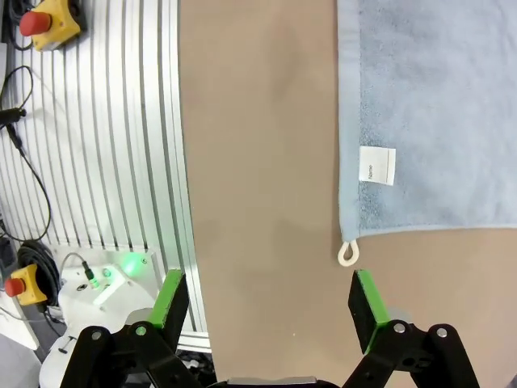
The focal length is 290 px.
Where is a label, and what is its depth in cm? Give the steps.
Pixel: (377, 166)
Edges: (375, 183), (378, 147)
Size in pixels = √((378 - 375)² + (183 - 147)²) = 36 px
Actual size ≈ 3.1 cm
Depth = focal length × actual size / size in pixels = 290 × 3.1 / 36 = 25.0 cm
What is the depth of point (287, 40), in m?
0.217
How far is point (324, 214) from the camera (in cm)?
26.5
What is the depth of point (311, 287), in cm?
29.2
